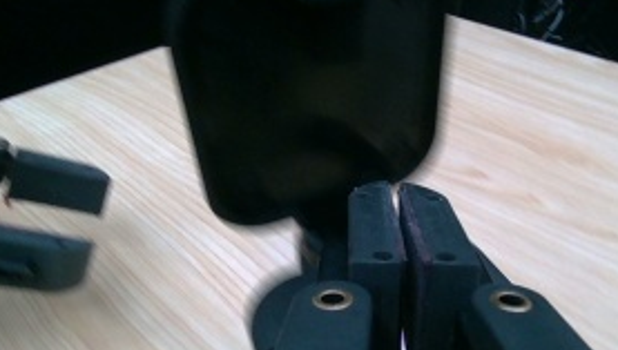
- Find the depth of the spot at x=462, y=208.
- 28.1cm
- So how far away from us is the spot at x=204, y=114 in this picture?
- 11.7cm
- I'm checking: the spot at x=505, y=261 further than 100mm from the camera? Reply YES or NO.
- YES
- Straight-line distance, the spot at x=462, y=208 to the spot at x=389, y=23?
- 19.5cm
